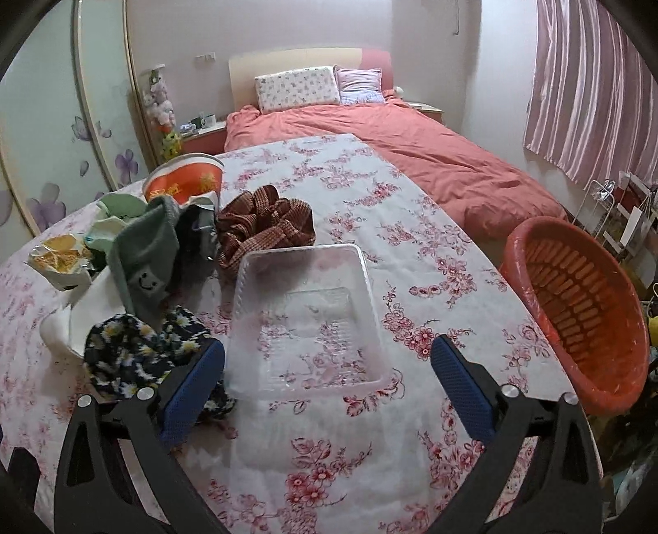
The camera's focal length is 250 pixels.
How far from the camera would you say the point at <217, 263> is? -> 0.190 m.
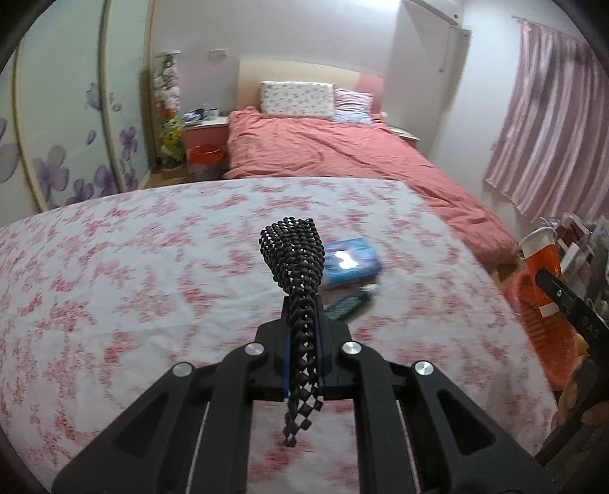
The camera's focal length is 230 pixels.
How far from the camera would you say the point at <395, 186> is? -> 0.454 m.
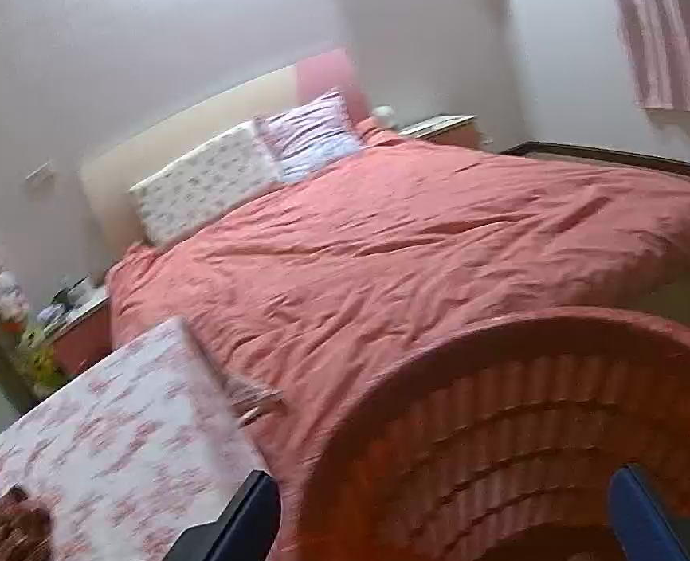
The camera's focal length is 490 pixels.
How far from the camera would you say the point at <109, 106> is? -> 2.084 m.
